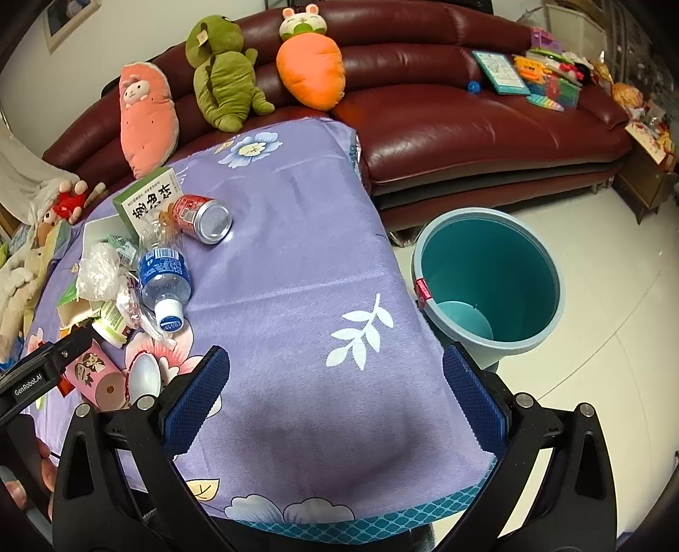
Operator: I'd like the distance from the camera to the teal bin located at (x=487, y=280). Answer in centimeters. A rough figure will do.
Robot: 44 centimeters.
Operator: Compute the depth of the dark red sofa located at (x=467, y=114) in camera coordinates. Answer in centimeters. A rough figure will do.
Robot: Its depth is about 59 centimeters.
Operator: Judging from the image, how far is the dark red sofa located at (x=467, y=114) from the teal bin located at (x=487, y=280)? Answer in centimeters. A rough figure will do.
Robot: That's roughly 51 centimeters.
